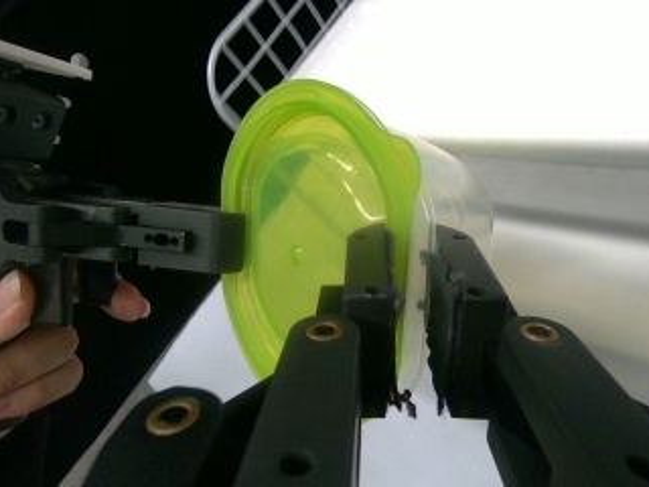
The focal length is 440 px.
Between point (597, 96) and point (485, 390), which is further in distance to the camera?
point (597, 96)

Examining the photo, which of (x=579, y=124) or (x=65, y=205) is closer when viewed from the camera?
(x=65, y=205)

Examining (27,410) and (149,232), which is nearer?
(149,232)

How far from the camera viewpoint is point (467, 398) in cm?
7.5

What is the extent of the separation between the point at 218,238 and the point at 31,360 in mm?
103

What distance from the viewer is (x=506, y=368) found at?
2.55 inches

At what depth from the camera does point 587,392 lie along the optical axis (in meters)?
0.054

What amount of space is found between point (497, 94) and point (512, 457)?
46.7 centimetres

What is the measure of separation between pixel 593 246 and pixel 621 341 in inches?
3.00

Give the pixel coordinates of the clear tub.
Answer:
(447, 203)

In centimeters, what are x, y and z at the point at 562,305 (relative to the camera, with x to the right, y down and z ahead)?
(17.2, 4.5, 30.3)

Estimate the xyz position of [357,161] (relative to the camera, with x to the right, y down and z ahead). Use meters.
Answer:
(0.011, -0.026, 0.139)

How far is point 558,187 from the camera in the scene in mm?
356

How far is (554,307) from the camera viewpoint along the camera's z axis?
0.306 meters

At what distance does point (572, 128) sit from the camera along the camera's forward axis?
38.2 cm

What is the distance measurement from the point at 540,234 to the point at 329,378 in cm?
33.2

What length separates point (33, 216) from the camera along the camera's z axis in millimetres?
146

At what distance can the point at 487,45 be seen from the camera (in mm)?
507
